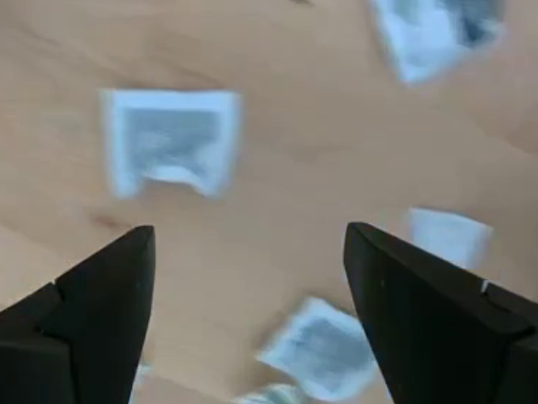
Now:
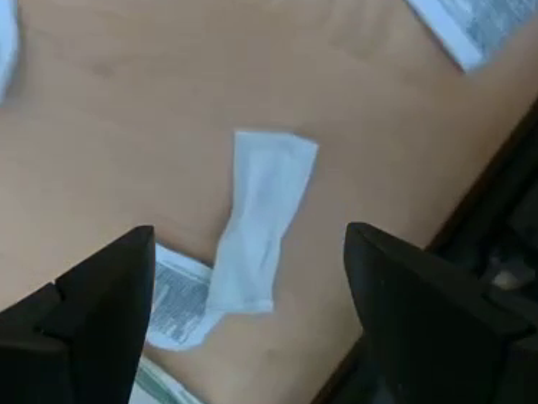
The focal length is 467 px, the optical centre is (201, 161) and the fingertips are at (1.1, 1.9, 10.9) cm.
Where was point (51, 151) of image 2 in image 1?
[251, 222]
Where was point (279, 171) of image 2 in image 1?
[444, 245]
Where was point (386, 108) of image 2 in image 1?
out of view
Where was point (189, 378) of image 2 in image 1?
out of view
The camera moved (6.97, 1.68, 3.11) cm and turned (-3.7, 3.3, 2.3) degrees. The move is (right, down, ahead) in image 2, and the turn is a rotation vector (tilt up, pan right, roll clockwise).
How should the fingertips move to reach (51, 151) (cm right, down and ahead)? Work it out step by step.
Match in image 1: (251, 222)
Lens distortion: small
With the camera's turn undone = (251, 222) rotated by (3.7, -3.3, -2.3) degrees = (225, 190)
Parallax in x = 225 - 51 = 174 px
Pixels from centre = 225 - 201 = 24 px
Depth = (focal length * move right - pixels from centre * move ahead) / parallax = (467 * 6.97 - 24 * 3.11) / 174 = (3254.99 - 74.64) / 174 = 3180.35 / 174 = 18.3 cm
Right of the camera = (x - centre x) * depth / focal length = (51 - 201) * 18.3 / 467 = -5.9 cm
Down from the camera = (y - centre y) * depth / focal length = (151 - 161) * 18.3 / 467 = -0.4 cm
Offset = (right, down, depth) - fingertips = (-5.9, -0.4, 18.3) - (1.1, 1.9, 10.9) = (-7.0, -2.3, 7.4) cm
Between the fingers? no
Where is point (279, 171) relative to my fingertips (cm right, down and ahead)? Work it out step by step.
Match in image 1: (444, 245)
Lens distortion: small
With the camera's turn undone = (444, 245) rotated by (3.7, -3.3, -2.3) degrees = (411, 203)
Parallax in x = 411 - 279 = 132 px
Pixels from centre = 411 - 201 = 210 px
Depth = (focal length * move right - pixels from centre * move ahead) / parallax = (467 * 6.97 - 210 * 3.11) / 132 = (3254.99 - 653.1) / 132 = 2601.89 / 132 = 19.7 cm
Right of the camera = (x - centre x) * depth / focal length = (279 - 201) * 19.7 / 467 = 3.3 cm
Down from the camera = (y - centre y) * depth / focal length = (171 - 161) * 19.7 / 467 = 0.4 cm
Offset = (right, down, depth) - fingertips = (3.3, 0.4, 19.7) - (1.1, 1.9, 10.9) = (2.2, -1.5, 8.8) cm
Between the fingers? no
